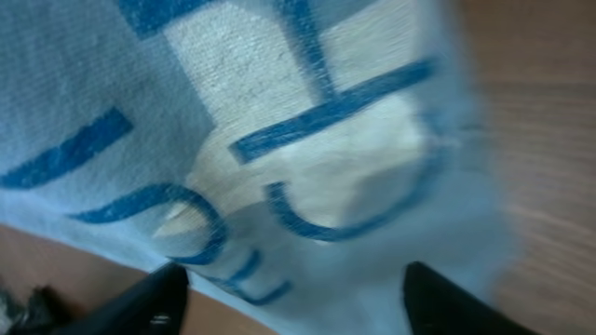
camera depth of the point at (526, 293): 23.8 centimeters.
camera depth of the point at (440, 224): 27.6 centimeters.
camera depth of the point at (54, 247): 51.8 centimeters.
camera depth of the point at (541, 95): 26.6 centimeters.
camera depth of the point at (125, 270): 43.2 centimeters.
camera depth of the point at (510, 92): 27.7 centimeters.
